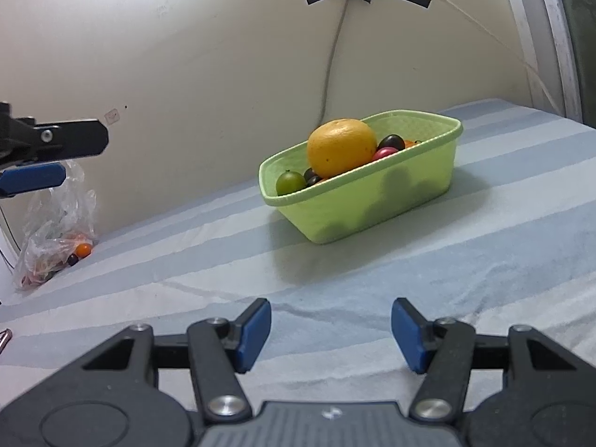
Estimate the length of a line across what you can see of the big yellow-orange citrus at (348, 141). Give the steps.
True size ≈ 6.3 cm
Opposite edges: (307, 158), (374, 132)
Size in pixels = √((374 − 307)² + (158 − 132)²) = 72 px
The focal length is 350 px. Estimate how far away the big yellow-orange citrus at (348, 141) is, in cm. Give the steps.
Depth = focal length × true size ÷ size in pixels = 350 × 6.3 ÷ 72 = 30.6 cm
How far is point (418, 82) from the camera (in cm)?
52.9
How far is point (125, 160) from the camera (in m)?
0.598
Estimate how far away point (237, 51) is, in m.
0.512
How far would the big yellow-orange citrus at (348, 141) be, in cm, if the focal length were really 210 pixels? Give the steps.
Depth = focal length × true size ÷ size in pixels = 210 × 6.3 ÷ 72 = 18.4 cm
